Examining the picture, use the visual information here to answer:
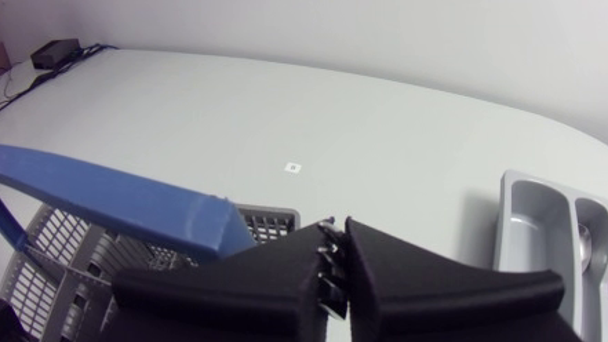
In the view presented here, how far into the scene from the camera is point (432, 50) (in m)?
0.48

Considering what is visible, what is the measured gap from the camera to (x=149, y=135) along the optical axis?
1.479ft

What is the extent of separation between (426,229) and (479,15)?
1.196ft

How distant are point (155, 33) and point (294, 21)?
399 mm

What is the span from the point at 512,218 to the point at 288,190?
0.26m

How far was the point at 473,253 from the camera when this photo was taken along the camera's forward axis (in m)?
0.28

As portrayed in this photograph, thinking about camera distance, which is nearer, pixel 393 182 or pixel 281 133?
pixel 393 182

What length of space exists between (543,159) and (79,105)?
0.88m

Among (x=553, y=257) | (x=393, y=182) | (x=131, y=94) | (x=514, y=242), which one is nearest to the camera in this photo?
(x=553, y=257)

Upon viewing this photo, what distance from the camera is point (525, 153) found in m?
0.38

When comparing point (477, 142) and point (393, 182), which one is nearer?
point (393, 182)

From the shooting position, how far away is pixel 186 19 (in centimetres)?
62.5

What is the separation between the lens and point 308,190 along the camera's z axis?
36.1cm

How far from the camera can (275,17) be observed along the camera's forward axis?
552 millimetres

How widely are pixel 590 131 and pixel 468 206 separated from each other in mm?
418

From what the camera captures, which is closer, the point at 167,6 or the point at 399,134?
the point at 399,134

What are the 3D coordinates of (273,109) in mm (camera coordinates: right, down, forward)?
(-48, -95, 482)

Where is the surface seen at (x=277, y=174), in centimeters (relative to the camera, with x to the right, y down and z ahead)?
(-3.2, 0.4, 38.1)

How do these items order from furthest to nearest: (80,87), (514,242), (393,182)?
(80,87) > (393,182) > (514,242)

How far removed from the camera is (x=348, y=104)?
485mm

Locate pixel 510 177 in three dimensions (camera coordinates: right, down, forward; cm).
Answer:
(21.4, 1.1, 27.7)

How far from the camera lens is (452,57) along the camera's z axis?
47.7 centimetres

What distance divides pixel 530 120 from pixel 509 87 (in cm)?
7.4
